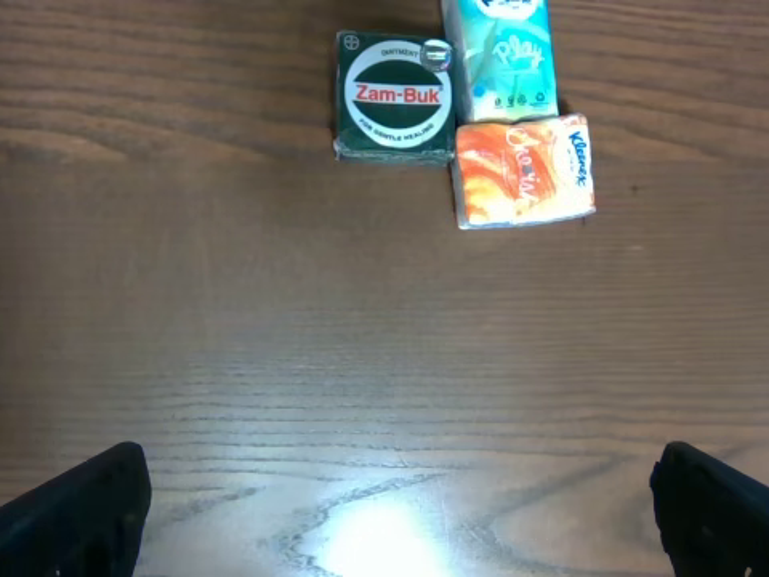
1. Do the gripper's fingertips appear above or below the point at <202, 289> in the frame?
The gripper's fingertips appear below the point at <202, 289> in the frame.
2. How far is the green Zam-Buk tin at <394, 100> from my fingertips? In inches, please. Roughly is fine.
The green Zam-Buk tin at <394, 100> is 9in away.
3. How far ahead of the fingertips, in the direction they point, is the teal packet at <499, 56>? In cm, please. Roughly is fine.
About 22cm along the axis.
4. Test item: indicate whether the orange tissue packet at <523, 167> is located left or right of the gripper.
Right, I think.
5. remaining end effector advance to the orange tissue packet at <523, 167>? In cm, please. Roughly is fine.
20cm along the approach axis.
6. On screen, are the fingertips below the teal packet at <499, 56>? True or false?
True.
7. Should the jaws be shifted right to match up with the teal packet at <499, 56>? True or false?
true
